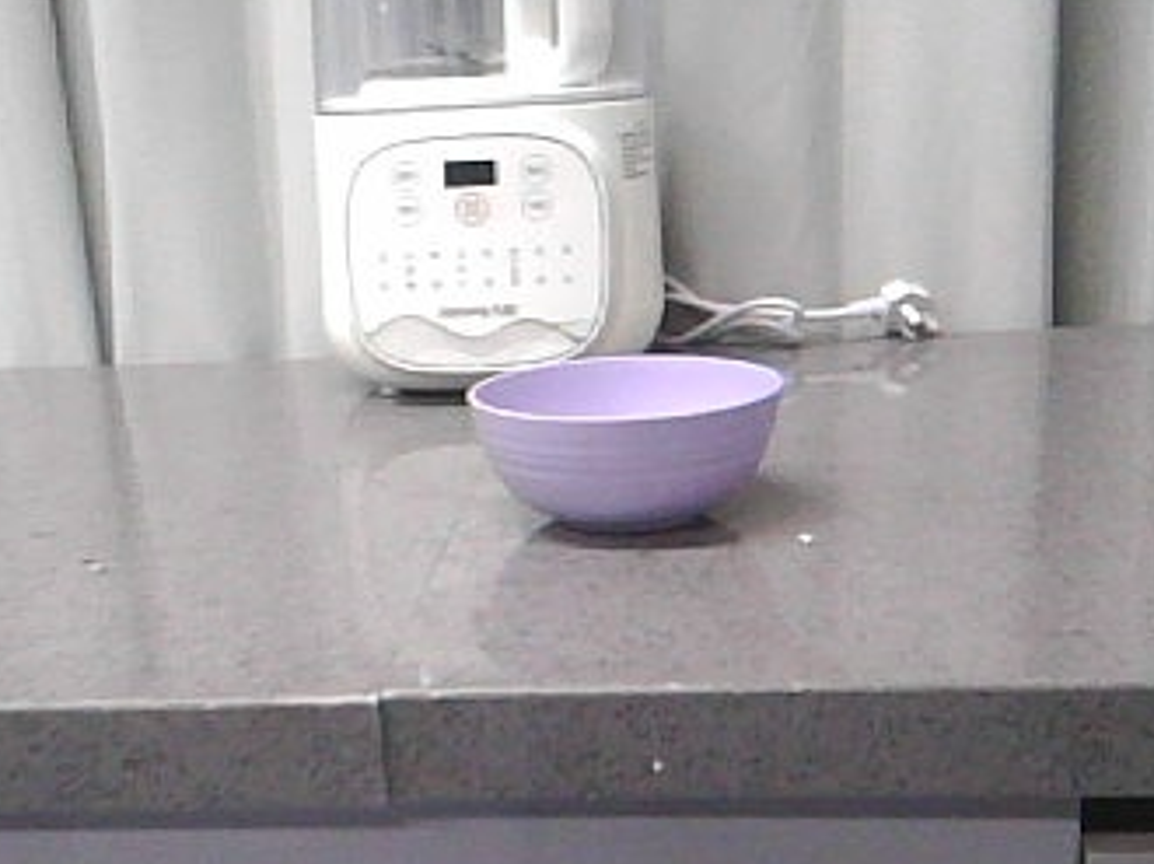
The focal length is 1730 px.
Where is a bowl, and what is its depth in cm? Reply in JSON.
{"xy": [627, 445], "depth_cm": 67.7}
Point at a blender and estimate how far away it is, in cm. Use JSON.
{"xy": [473, 110], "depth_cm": 95.4}
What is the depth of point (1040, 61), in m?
1.084
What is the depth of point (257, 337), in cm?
120.5
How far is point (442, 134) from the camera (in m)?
0.953
